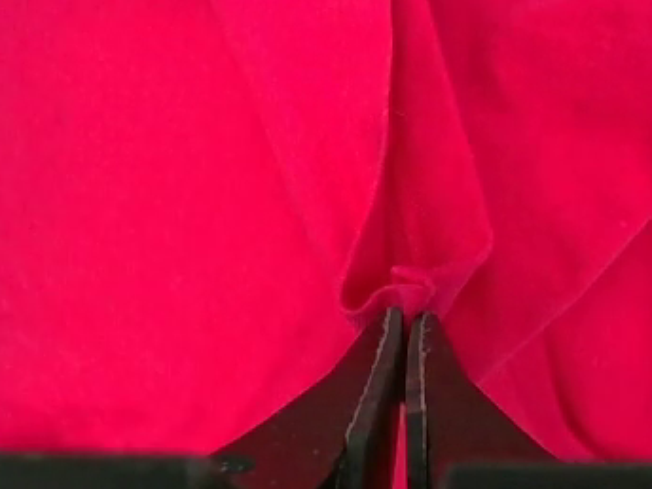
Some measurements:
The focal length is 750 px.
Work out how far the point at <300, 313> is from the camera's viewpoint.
About 29.4 centimeters
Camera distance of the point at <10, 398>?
About 36.6 centimeters
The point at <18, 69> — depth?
About 31.6 centimeters
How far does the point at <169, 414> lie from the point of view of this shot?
About 33.2 centimeters
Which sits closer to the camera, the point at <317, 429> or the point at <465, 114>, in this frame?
The point at <317, 429>
